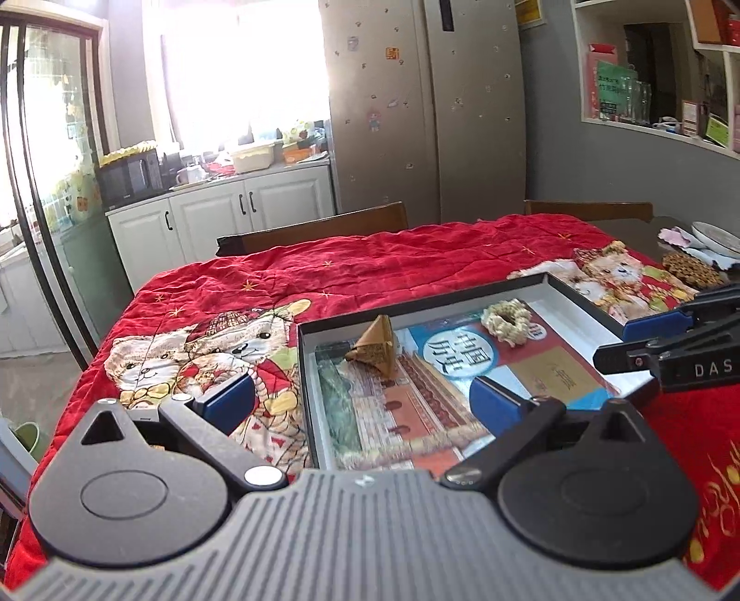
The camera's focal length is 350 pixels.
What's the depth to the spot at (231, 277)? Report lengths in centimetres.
About 54.7 centimetres.
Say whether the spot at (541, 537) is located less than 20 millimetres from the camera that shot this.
no
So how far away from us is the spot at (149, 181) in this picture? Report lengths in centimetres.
155.4 centimetres, roughly.
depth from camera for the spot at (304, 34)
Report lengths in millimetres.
It's about 1668 millimetres away.
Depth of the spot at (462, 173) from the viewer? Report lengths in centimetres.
It's roughly 142.8 centimetres from the lens.
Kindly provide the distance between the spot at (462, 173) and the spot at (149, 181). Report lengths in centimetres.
approx 163.0 centimetres
